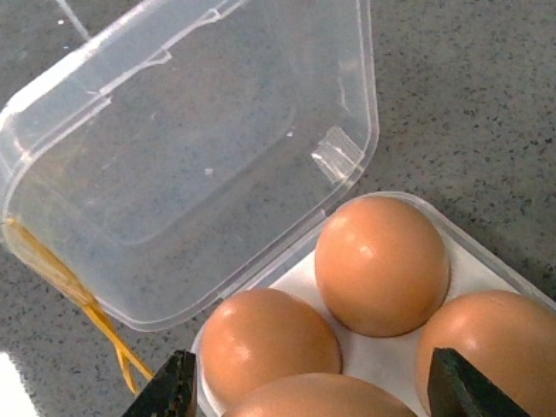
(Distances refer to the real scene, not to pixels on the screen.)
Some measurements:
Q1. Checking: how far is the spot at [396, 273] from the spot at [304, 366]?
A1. 3.9 centimetres

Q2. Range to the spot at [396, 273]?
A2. 16.8 centimetres

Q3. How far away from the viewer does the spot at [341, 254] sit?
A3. 17.4 centimetres

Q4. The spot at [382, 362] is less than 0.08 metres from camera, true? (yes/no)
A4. no

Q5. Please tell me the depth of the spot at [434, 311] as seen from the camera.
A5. 17.6 centimetres

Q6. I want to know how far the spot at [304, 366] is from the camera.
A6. 16.4 centimetres

